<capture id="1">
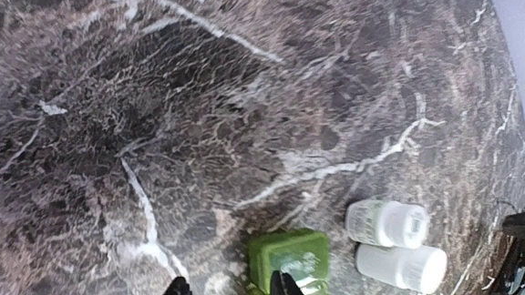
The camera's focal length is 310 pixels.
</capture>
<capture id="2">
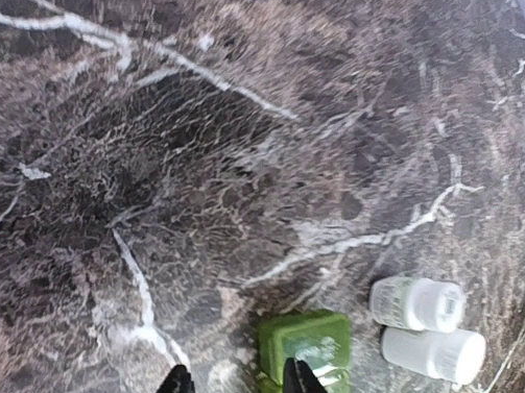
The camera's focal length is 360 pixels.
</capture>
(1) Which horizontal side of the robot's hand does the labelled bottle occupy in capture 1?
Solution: right
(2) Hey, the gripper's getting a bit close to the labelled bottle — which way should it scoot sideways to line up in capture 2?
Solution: right
